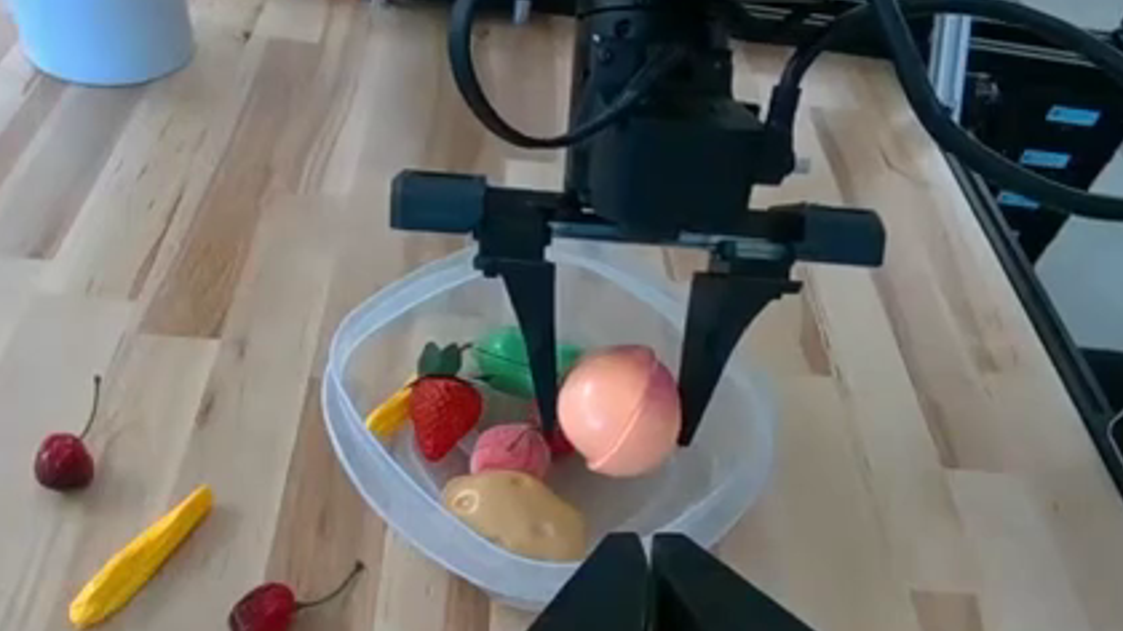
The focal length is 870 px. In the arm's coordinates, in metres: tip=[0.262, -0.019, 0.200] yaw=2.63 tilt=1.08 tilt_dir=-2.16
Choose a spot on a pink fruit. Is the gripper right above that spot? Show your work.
Pink fruit: at (512, 453)
Going straight down, the gripper lands: below the image
Gap right in the image ≈ -0.014 m
Gap up in the image ≈ 0.168 m
Image right, in the arm's axes = (cos(yaw), sin(yaw)) = (cos(2.63), sin(2.63)) = (-0.872, 0.490)
Image up, in the arm's axes = (-sin(yaw), cos(yaw)) = (-0.490, -0.872)
Move = gap right * image right + gap up * image up = -0.014 * (-0.872, 0.490) + 0.168 * (-0.490, -0.872) = (-0.070, -0.153) m
New position = tip + move = (0.262, -0.019) + (-0.070, -0.153) = (0.192, -0.172) m
Length of the move = sqrt((-0.070)^2 + (-0.153)^2) = 0.168 m
Lined up (within 0.02 m)? 0.168 >= 0.02, so no
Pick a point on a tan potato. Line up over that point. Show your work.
Tan potato: at (517, 506)
Going straight down, the gripper lands: below the image
Gap right in the image ≈ -0.010 m
Gap up in the image ≈ 0.139 m
Image right, in the arm's axes = (cos(yaw), sin(yaw)) = (cos(2.63), sin(2.63)) = (-0.872, 0.490)
Image up, in the arm's axes = (-sin(yaw), cos(yaw)) = (-0.490, -0.872)
Move = gap right * image right + gap up * image up = -0.010 * (-0.872, 0.490) + 0.139 * (-0.490, -0.872) = (-0.059, -0.126) m
New position = tip + move = (0.262, -0.019) + (-0.059, -0.126) = (0.203, -0.145) m
Length of the move = sqrt((-0.059)^2 + (-0.126)^2) = 0.139 m
Lined up before the move (within 0.02 m)? 0.139 >= 0.02, so no
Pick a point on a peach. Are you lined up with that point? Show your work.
Peach: at (618, 407)
Going straight down, the gripper lands: below the image
Gap right in the image ≈ 0.024 m
Gap up in the image ≈ 0.166 m
Image right, in the arm's axes = (cos(yaw), sin(yaw)) = (cos(2.63), sin(2.63)) = (-0.872, 0.490)
Image up, in the arm's axes = (-sin(yaw), cos(yaw)) = (-0.490, -0.872)
Move = gap right * image right + gap up * image up = 0.024 * (-0.872, 0.490) + 0.166 * (-0.490, -0.872) = (-0.102, -0.133) m
New position = tip + move = (0.262, -0.019) + (-0.102, -0.133) = (0.160, -0.152) m
Length of the move = sqrt((-0.102)^2 + (-0.133)^2) = 0.168 m
Lined up (within 0.02 m)? 0.168 >= 0.02, so no
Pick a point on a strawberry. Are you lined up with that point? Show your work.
Strawberry: at (442, 418)
Going straight down, the gripper lands: below the image
Gap right in the image ≈ -0.044 m
Gap up in the image ≈ 0.186 m
Image right, in the arm's axes = (cos(yaw), sin(yaw)) = (cos(2.63), sin(2.63)) = (-0.872, 0.490)
Image up, in the arm's axes = (-sin(yaw), cos(yaw)) = (-0.490, -0.872)
Move = gap right * image right + gap up * image up = -0.044 * (-0.872, 0.490) + 0.186 * (-0.490, -0.872) = (-0.053, -0.184) m
New position = tip + move = (0.262, -0.019) + (-0.053, -0.184) = (0.209, -0.203) m
Length of the move = sqrt((-0.053)^2 + (-0.184)^2) = 0.191 m
Lined up (within 0.02 m)? 0.191 >= 0.02, so no
